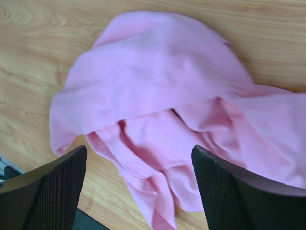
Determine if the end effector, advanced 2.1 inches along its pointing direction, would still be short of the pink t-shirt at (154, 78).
Yes
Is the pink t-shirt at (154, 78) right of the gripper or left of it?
right
